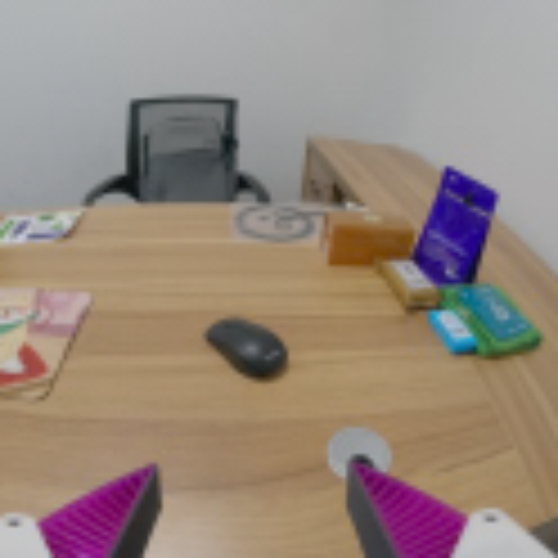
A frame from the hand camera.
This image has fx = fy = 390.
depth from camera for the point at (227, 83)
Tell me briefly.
167.9 centimeters or so.

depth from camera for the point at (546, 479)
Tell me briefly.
33.9 centimeters or so.

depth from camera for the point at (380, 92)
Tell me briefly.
178.2 centimeters or so.

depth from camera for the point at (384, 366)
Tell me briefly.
48.0 centimeters or so.

